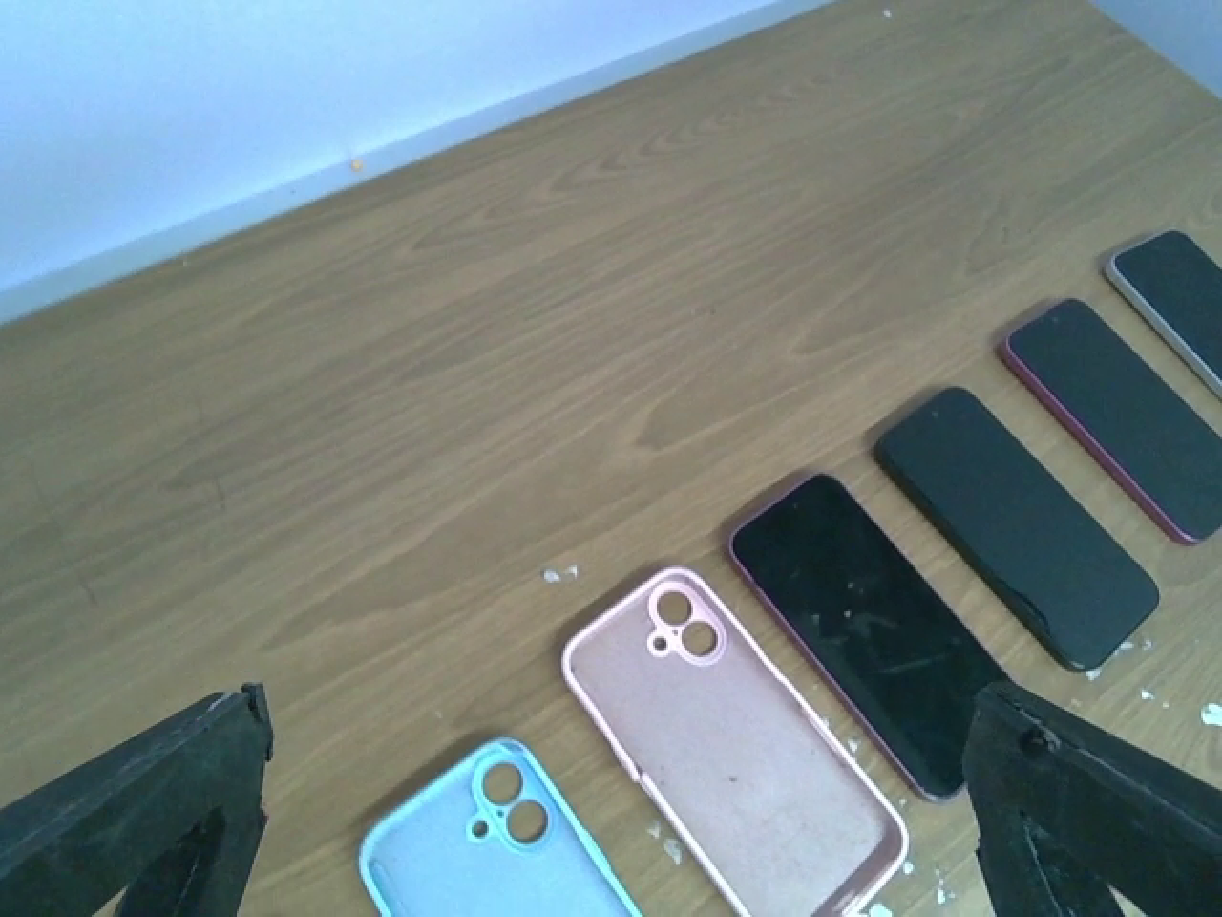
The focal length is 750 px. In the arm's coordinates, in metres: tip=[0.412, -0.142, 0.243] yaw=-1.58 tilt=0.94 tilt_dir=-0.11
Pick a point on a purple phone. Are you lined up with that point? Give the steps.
Purple phone: pixel (902, 660)
Spot straight below the gripper: (542, 821)
Gap right in the image ≈ 0.159 m
Gap up in the image ≈ 0.064 m
Image right, in the arm's axes = (cos(yaw), sin(yaw)) = (cos(-1.58), sin(-1.58)) = (-0.009, -1.000)
Image up, in the arm's axes = (-sin(yaw), cos(yaw)) = (1.000, -0.009)
Move = gap right × image right + gap up × image up = 0.159 × (-0.009, -1.000) + 0.064 × (1.000, -0.009) = (0.063, -0.160) m
New position = tip + move = (0.412, -0.142) + (0.063, -0.160) = (0.475, -0.302) m
Distance to move = √(0.063² + (-0.160)²) = 0.172 m
Lined up (within 0.02 m)? 0.172 ≥ 0.02, so no
